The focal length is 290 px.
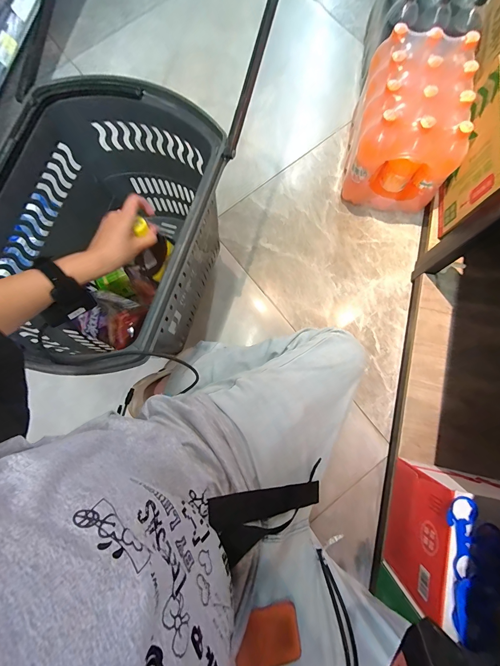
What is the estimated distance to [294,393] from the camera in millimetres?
480

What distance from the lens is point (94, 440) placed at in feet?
0.81

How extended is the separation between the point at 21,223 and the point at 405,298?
91.5 centimetres

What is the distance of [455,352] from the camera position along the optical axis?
74.6 cm

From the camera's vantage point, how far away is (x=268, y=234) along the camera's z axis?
34.05 inches

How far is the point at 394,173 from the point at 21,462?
2.911 ft

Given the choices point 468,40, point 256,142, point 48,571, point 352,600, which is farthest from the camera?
point 256,142

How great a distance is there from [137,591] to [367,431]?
0.72 m

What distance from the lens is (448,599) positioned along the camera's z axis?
0.45 m

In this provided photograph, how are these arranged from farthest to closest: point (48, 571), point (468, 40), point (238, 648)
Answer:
point (468, 40)
point (238, 648)
point (48, 571)

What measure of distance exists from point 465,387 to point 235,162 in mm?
875

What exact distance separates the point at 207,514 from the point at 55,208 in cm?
64.1

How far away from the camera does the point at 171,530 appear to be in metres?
0.25

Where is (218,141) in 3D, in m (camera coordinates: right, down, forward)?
(-0.051, -0.312, 0.479)

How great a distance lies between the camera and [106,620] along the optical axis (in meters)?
0.17

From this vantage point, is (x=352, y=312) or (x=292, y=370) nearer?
(x=292, y=370)

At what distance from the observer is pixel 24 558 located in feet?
0.50

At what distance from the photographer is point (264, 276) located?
83.9 cm

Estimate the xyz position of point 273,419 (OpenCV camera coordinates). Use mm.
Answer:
(35, 131, 443)

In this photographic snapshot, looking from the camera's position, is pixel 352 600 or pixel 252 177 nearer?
pixel 352 600

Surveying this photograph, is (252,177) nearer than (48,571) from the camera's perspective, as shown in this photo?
No

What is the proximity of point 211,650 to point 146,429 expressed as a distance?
210mm

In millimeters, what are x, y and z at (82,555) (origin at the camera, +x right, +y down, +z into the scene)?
(-95, 126, 167)
